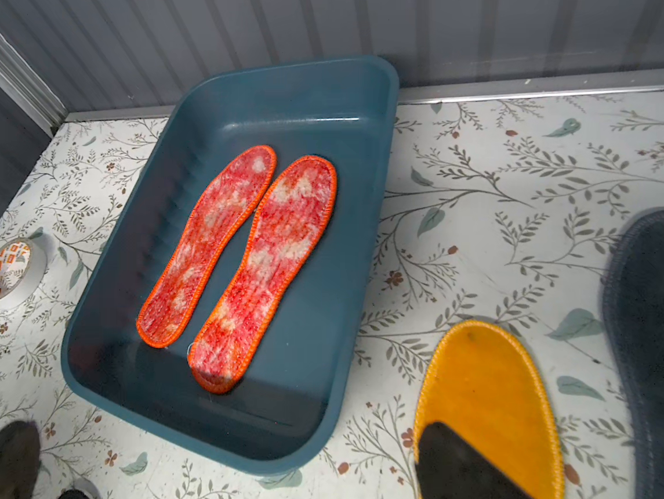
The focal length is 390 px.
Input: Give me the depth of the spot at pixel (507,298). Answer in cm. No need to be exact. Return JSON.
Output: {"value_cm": 34}
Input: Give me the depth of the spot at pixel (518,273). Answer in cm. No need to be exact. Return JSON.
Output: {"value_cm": 34}
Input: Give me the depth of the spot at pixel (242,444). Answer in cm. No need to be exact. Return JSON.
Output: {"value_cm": 30}
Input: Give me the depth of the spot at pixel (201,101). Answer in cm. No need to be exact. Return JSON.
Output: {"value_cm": 44}
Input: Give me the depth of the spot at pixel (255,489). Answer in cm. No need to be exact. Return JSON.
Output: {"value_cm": 30}
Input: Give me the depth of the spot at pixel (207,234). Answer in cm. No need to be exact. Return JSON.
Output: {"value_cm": 40}
